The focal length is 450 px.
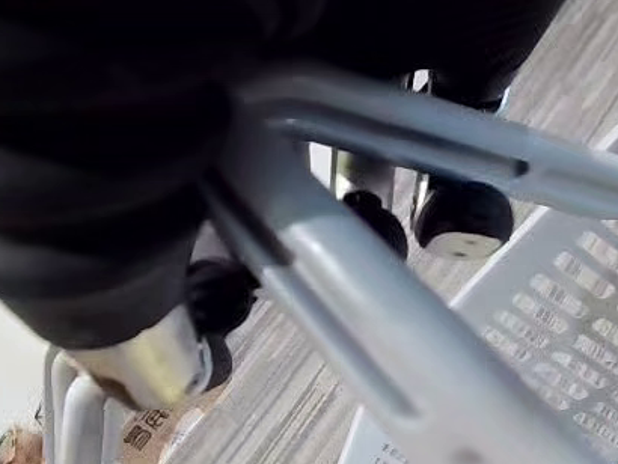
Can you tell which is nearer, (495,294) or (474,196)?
(474,196)

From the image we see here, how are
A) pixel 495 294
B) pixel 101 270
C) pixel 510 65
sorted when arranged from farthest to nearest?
1. pixel 495 294
2. pixel 510 65
3. pixel 101 270

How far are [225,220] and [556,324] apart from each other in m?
0.257

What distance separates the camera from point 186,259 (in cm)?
7.0

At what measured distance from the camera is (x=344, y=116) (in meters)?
0.077

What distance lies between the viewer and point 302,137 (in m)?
0.077

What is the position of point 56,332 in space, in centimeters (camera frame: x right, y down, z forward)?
(-4.0, 1.6, 6.8)

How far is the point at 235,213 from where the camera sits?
0.069 m

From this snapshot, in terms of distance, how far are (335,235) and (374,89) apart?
0.026 meters

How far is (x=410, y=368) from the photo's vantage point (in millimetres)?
60

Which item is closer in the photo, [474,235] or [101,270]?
[101,270]

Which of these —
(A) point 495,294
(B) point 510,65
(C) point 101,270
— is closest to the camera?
(C) point 101,270

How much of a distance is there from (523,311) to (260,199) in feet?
0.821

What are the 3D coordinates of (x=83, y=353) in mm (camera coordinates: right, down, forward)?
(-39, 21, 74)

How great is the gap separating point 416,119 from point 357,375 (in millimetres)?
43

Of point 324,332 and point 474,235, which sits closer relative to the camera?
point 324,332

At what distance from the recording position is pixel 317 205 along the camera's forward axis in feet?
0.221

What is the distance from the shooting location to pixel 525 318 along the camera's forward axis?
273 millimetres

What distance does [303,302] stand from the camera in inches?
2.57

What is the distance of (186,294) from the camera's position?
7.8 cm

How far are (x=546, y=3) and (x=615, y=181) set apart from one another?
50mm

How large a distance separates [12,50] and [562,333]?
0.294 m

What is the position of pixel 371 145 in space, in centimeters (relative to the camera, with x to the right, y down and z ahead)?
(1.0, -1.4, 8.1)
